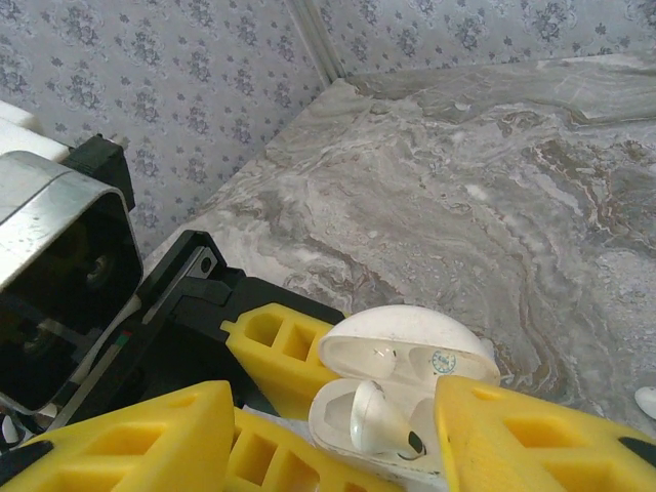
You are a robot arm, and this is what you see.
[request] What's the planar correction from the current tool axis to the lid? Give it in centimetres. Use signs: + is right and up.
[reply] [1.9, 1.0]
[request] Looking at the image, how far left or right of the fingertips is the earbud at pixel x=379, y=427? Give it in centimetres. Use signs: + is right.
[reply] 1.0
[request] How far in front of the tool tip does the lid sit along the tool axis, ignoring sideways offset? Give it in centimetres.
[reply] 0.7
